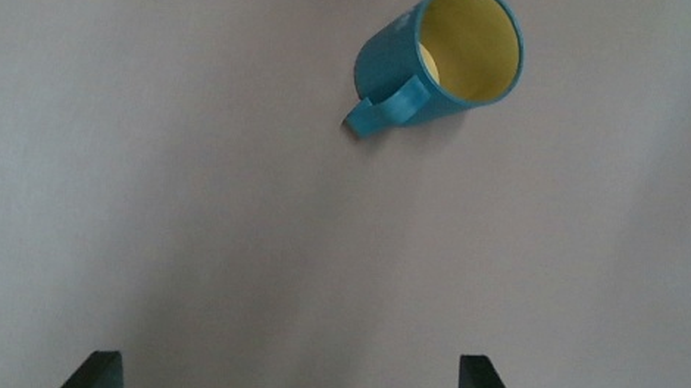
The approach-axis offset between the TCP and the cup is 263 millimeters.
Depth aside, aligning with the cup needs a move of 98 millimeters right and 108 millimeters up.
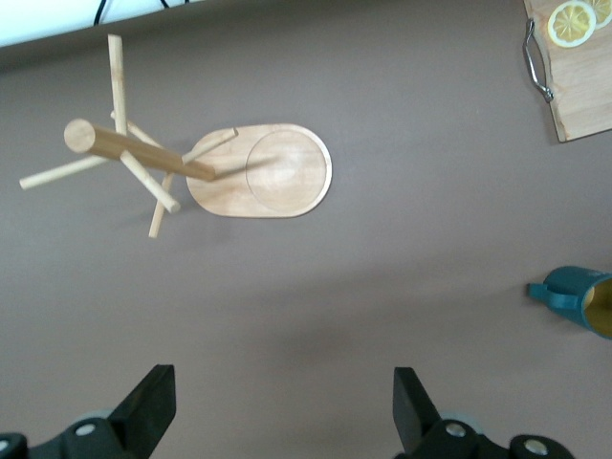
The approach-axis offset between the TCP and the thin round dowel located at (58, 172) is 160 millimeters.
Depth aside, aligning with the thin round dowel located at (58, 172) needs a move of 205 millimeters left and 101 millimeters up.
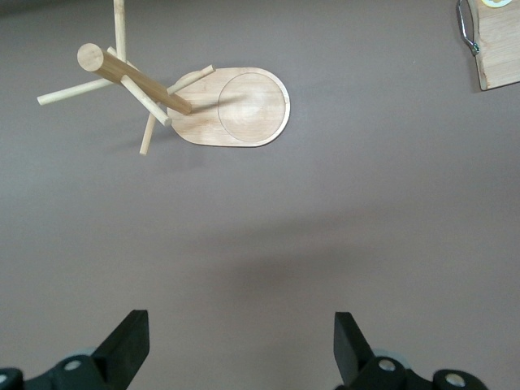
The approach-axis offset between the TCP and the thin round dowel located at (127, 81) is 166 millimeters.
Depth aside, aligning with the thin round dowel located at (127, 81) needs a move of 126 millimeters left and 166 millimeters up.
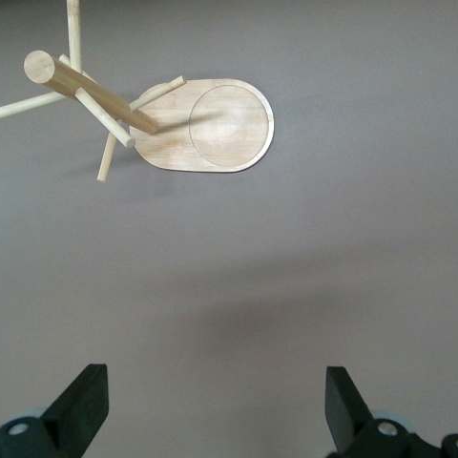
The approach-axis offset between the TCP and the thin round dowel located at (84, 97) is 166 millimeters.
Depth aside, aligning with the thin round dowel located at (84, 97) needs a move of 125 millimeters left and 165 millimeters up.
